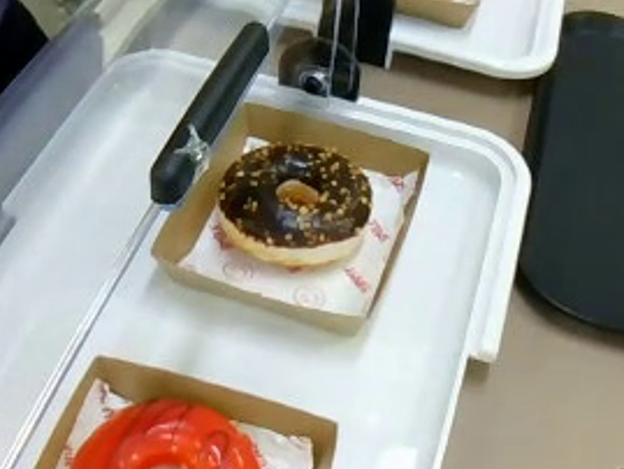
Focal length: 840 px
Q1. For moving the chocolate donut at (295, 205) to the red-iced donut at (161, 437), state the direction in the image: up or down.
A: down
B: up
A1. A

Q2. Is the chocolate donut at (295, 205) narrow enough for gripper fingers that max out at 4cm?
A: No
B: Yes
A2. A

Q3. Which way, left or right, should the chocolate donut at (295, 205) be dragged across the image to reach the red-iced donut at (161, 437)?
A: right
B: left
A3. B

